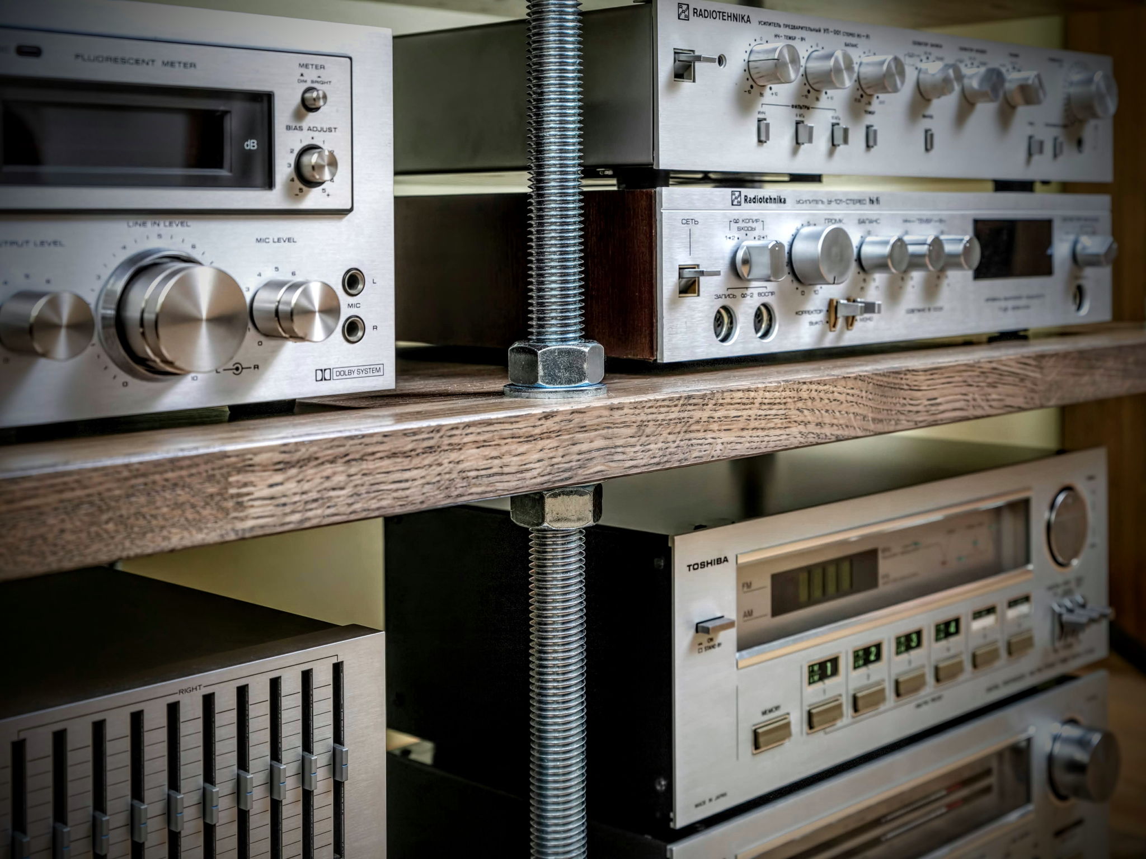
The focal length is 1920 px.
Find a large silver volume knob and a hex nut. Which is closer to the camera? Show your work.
Large silver volume knob: at (182, 317), depth ≈ 61.8 cm
Hex nut: at (556, 363), depth ≈ 70.8 cm
Depths: 61.8 < 70.8
Closer: large silver volume knob
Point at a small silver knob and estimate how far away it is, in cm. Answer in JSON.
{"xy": [1084, 763], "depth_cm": 97.5}
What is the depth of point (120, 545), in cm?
56.8
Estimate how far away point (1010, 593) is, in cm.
95.4
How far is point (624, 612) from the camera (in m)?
0.791
